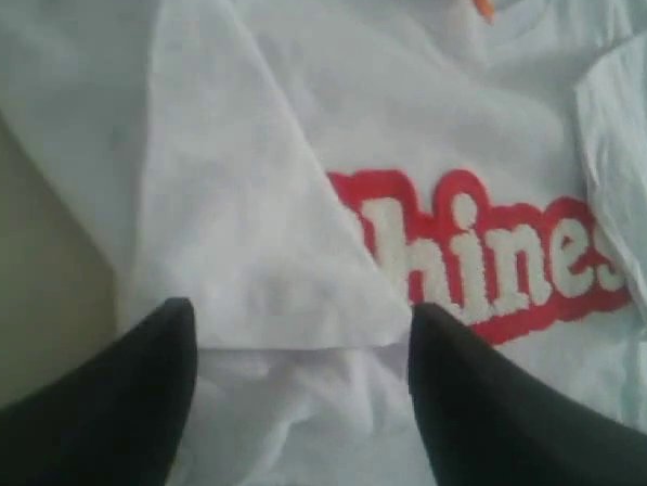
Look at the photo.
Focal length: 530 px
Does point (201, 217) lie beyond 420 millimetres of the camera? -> Nope
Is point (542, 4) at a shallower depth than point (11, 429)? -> Nope
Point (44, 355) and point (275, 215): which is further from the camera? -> Point (275, 215)
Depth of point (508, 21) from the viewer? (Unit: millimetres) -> 274 millimetres
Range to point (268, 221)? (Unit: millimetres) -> 186 millimetres
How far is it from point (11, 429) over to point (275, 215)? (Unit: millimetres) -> 123 millimetres
